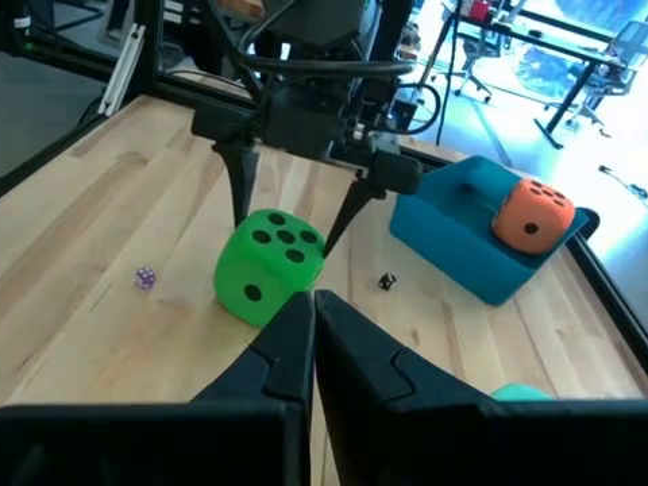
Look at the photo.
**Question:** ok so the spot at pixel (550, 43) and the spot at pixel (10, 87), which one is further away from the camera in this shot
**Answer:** spot at pixel (550, 43)

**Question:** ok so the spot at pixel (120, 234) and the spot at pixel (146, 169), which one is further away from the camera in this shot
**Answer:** spot at pixel (146, 169)

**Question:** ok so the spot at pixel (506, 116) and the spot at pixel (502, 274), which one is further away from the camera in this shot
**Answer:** spot at pixel (506, 116)

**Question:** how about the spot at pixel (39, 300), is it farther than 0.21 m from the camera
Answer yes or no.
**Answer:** Yes

